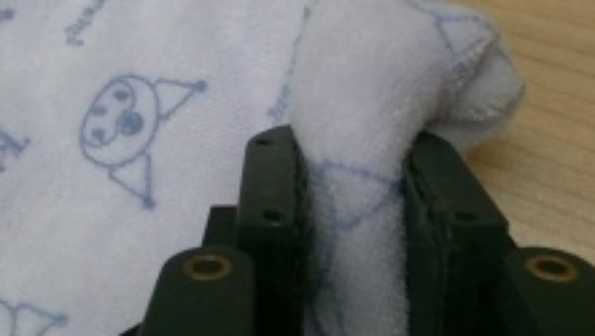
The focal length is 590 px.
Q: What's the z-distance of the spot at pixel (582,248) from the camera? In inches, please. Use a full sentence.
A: Seen from the camera, the spot at pixel (582,248) lies at a depth of 4.4 inches.
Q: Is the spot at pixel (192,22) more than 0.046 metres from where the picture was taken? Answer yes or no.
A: yes
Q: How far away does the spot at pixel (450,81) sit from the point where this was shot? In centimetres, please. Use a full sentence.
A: Relative to the camera, the spot at pixel (450,81) sits at a depth of 8.9 centimetres.
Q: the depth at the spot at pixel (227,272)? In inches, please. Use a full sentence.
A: From the lens, the spot at pixel (227,272) is about 2.6 inches away.
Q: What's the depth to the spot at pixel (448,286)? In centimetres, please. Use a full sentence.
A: Measured from the camera, the spot at pixel (448,286) is 7.1 centimetres away.
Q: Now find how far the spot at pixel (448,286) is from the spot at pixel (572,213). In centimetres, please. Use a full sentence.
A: A straight line from the spot at pixel (572,213) to the spot at pixel (448,286) would be 5.7 centimetres long.
